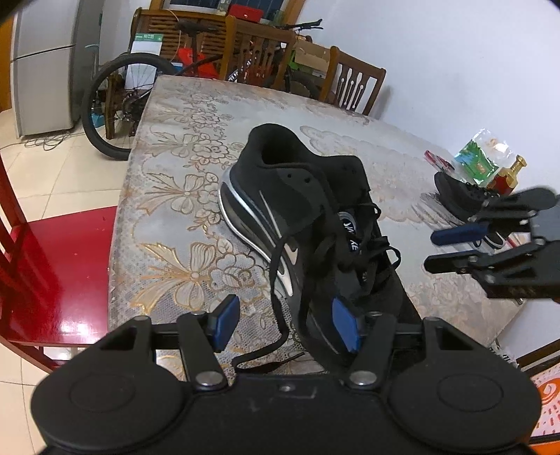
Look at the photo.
I want to know how far the bicycle at (115, 105) is from the green packet at (477, 163). [inches]

83 in.

What's the camera depth reading for the black sneaker at (298, 196) in inches?

8 in.

How far apart, point to point, are the point at (221, 97) and the floral tablecloth at (175, 157) in inches?

12 in.

Tell me which of the point at (287, 229) and the floral tablecloth at (175, 157) is more distant from the lens.

The floral tablecloth at (175, 157).

which is nearer, the green packet at (477, 163) or the point at (221, 97)

The point at (221, 97).

How far does the camera sit from the point at (316, 190) in inches?

7 in.

Estimate the camera's range to the bicycle at (115, 105). [inches]

50 in.

